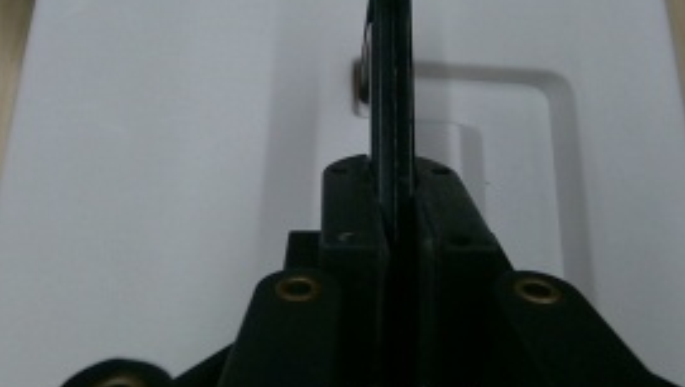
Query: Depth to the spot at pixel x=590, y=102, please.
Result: About 6 inches from the camera.
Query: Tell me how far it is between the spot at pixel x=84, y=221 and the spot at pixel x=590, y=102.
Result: The distance is about 5 inches.
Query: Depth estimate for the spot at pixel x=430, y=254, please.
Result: About 3 inches from the camera.
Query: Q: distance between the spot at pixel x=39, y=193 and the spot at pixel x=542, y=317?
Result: My estimate is 4 inches.
